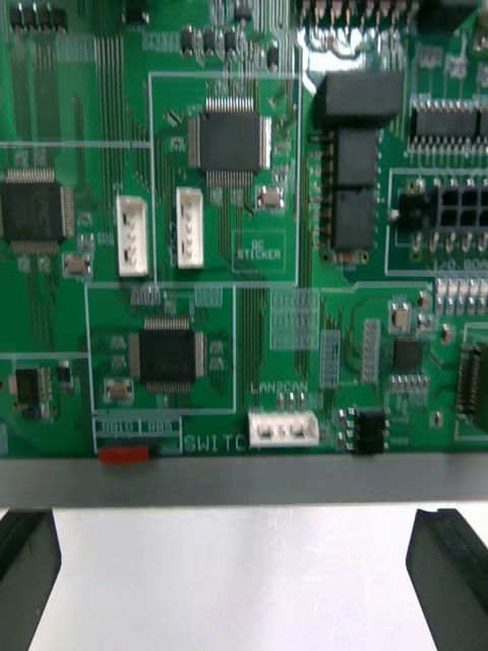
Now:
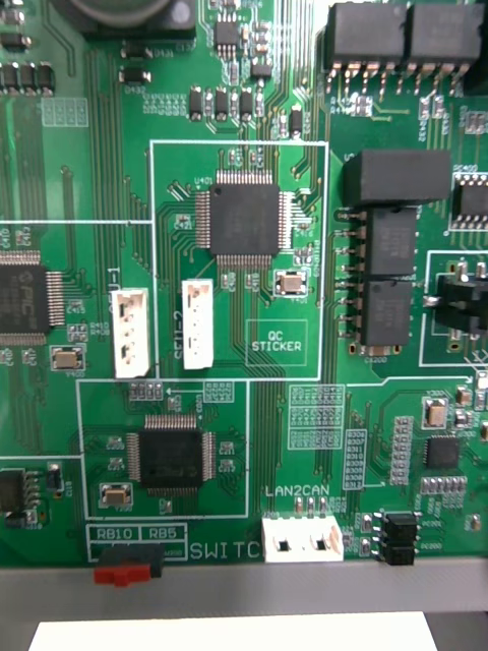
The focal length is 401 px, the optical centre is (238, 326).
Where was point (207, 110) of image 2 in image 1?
[198, 46]
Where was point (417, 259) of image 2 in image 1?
[380, 178]
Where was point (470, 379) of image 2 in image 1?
[430, 285]
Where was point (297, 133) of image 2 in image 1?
[274, 66]
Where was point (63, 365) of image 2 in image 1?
[73, 270]
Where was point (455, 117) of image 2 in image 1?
[411, 51]
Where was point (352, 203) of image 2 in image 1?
[321, 125]
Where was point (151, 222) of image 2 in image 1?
[150, 144]
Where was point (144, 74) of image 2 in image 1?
[143, 15]
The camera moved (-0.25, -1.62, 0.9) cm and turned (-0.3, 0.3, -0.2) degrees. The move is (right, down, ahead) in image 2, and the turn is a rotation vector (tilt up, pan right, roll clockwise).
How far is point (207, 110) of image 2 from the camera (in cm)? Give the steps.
In image 1: (198, 46)
Lens distortion: small
Corrected for the turn = (198, 46) rotated by (0.3, -0.3, 0.2) degrees = (197, 43)
Shift in y = 43 - 110 = -67 px
Pixels from centre = 43 - 326 = -283 px
Depth = (focal length · move down - pixels from centre · move ahead) / shift = (401 · (-1.62) - (-283) · 0.9) / (-67) = (-649.62 - (-254.7)) / (-67) = -394.92 / (-67) = 5.9 cm
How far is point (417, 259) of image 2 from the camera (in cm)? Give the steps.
In image 1: (380, 178)
Lens distortion: small
Corrected for the turn = (380, 178) rotated by (0.3, -0.3, 0.2) degrees = (378, 176)
Shift in y = 176 - 259 = -83 px
Pixels from centre = 176 - 326 = -150 px
Depth = (focal length · move down - pixels from centre · move ahead) / shift = (401 · (-1.62) - (-150) · 0.9) / (-83) = (-649.62 - (-135)) / (-83) = -514.62 / (-83) = 6.2 cm
